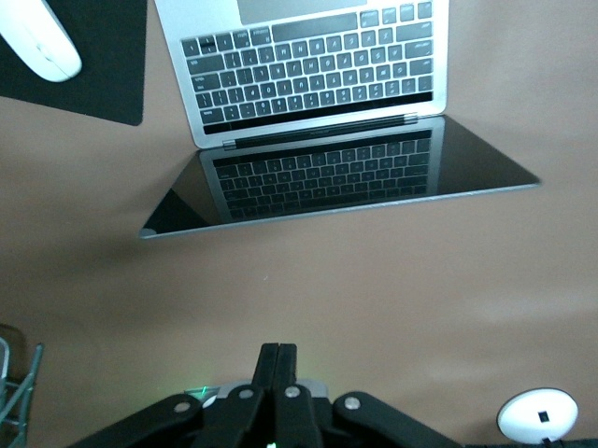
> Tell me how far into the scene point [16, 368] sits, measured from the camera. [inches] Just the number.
23.9
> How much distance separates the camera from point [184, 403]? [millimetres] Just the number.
109
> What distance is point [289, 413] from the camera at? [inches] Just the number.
4.0
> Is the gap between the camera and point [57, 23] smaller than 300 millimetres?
No.
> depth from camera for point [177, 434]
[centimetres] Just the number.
10.3
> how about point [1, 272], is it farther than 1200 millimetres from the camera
No.
